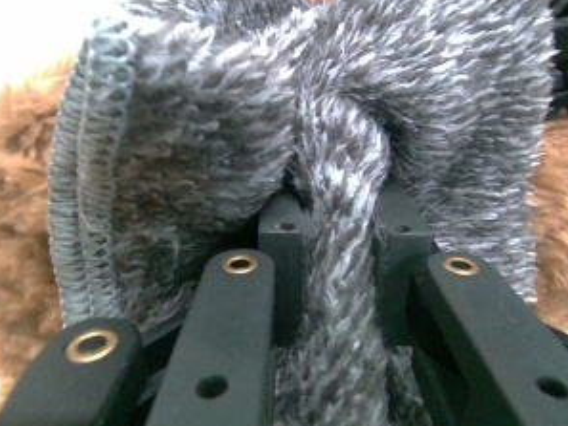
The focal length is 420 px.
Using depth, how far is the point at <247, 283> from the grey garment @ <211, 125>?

30 mm

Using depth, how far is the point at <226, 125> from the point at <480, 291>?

53 mm

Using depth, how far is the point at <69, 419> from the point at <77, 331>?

17 mm

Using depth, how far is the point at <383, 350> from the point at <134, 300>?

56 mm

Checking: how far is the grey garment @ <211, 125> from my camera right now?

77 mm

